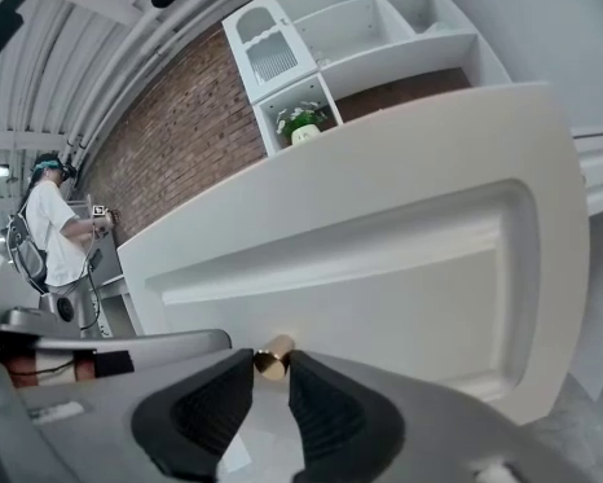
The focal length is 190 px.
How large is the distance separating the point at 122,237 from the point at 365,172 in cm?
247.7

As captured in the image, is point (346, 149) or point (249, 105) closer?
point (346, 149)

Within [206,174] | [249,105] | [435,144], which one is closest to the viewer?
[435,144]

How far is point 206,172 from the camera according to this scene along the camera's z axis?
118.8 cm

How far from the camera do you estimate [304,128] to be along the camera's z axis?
719 mm

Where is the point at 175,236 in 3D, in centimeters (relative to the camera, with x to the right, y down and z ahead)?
(-8.4, -0.4, 11.4)

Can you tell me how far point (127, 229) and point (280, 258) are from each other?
229.2 cm

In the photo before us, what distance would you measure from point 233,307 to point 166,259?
6.3 cm

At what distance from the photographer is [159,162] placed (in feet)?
4.280

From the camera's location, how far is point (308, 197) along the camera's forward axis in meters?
0.098

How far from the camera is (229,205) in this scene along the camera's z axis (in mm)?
105

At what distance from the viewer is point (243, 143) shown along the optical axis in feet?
3.578

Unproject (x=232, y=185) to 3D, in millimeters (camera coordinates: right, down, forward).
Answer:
(-38, -32, 104)

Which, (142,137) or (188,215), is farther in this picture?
(142,137)

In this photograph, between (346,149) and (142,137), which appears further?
(142,137)

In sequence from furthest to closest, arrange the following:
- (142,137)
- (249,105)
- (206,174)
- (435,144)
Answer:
(142,137), (206,174), (249,105), (435,144)

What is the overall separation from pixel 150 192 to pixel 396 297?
190.7 centimetres

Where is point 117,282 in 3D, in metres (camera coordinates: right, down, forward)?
(-0.885, 0.193, 0.684)

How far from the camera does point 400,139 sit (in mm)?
88

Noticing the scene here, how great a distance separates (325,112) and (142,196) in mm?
1654

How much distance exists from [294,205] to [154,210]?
5.915 feet

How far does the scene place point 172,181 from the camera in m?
1.283

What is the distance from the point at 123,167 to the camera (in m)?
1.469
